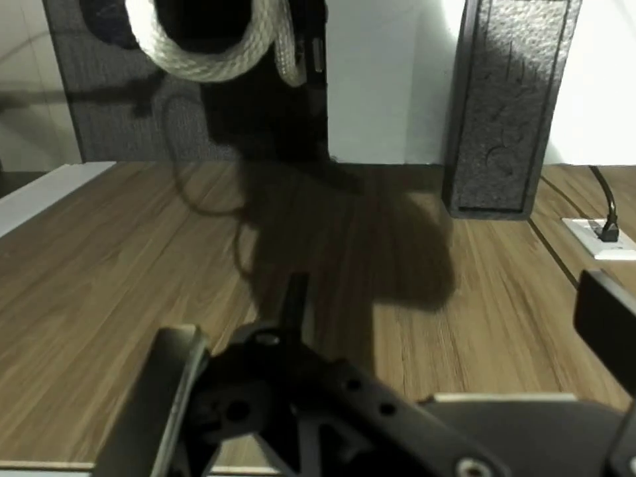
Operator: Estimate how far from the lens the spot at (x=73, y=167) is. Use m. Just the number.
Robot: 1.285
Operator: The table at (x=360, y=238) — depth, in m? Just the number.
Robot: 0.823
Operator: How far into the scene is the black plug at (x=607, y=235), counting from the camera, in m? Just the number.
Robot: 0.729
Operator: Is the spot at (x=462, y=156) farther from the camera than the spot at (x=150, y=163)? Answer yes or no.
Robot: no
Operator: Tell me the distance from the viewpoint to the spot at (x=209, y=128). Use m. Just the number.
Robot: 1.249
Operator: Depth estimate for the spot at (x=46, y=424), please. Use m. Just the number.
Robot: 0.501
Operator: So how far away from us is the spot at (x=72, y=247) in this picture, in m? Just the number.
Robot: 0.860
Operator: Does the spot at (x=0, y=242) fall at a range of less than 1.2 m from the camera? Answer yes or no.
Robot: yes
